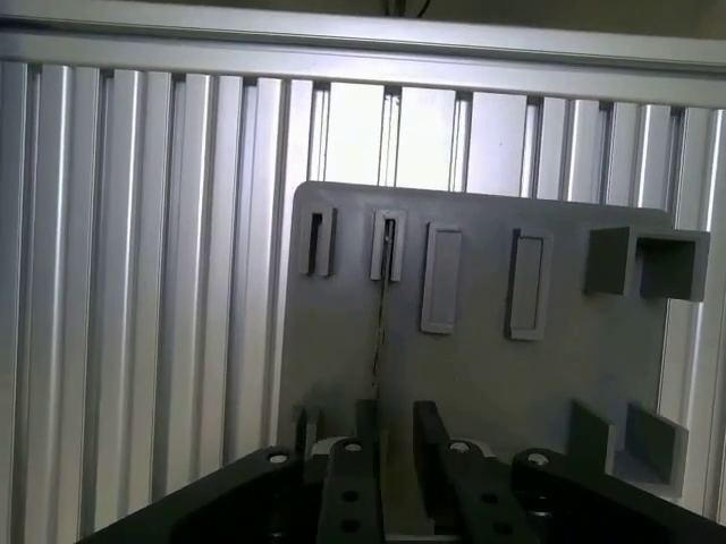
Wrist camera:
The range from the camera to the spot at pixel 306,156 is 248 millimeters.
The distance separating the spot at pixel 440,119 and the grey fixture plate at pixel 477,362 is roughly 135 millimeters.
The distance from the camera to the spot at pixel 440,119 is 247 millimeters.
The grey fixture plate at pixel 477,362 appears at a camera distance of 242 millimeters.
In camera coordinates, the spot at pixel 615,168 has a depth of 248 millimeters.
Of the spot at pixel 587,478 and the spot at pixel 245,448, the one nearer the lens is the spot at pixel 587,478.
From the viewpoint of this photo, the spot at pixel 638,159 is 249 millimeters away.
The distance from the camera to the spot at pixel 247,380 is 250 millimeters.
